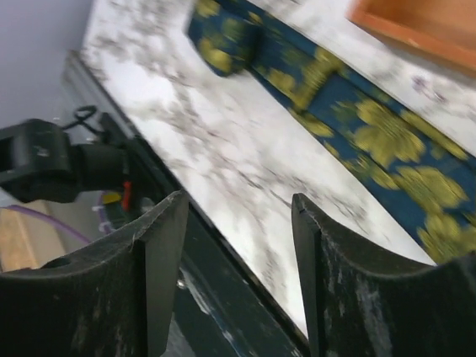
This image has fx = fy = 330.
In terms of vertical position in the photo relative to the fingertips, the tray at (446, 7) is further up.
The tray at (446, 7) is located 171 mm from the end effector's fingertips.
